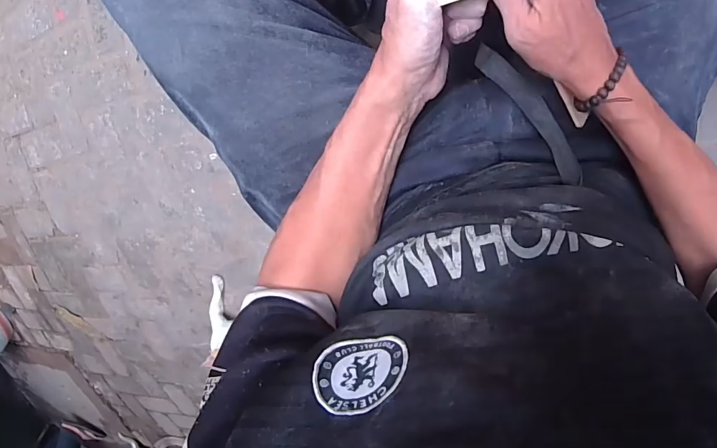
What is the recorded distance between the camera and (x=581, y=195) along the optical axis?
0.984ft

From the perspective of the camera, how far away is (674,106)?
13.23 inches

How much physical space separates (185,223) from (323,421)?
2.784 feet

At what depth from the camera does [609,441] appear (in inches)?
6.18

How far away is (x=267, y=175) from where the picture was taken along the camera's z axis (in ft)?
1.247

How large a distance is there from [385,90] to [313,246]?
13.4cm

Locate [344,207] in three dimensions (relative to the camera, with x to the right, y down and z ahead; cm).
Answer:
(-1.1, -1.3, 34.4)

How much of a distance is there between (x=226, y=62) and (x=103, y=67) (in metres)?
0.685

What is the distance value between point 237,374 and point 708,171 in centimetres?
38.2

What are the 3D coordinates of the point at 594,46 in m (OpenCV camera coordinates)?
(0.164, -0.120, 0.258)

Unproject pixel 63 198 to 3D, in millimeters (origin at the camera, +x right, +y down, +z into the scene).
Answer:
(-793, -31, 990)

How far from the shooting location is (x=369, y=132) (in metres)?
0.320

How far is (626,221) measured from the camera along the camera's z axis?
285mm

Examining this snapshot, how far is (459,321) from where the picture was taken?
261mm

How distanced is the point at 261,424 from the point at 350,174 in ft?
0.634

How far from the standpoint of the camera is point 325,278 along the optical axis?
0.365m

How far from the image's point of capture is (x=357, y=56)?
13.90 inches

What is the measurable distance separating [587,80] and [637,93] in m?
0.045
